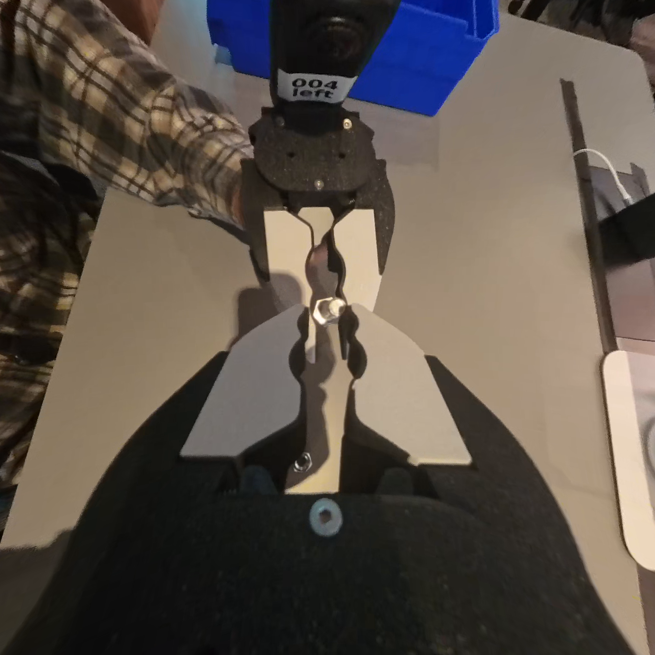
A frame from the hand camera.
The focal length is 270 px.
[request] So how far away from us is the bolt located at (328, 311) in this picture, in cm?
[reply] Depth: 15.5 centimetres.
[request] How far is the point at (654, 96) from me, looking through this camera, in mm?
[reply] Roughly 1645 millimetres.
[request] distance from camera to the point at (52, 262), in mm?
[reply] Depth: 316 millimetres.
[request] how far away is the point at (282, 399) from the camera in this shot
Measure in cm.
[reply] About 7.7 centimetres.
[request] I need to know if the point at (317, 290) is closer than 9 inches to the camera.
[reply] Nope
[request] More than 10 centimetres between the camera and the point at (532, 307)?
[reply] Yep
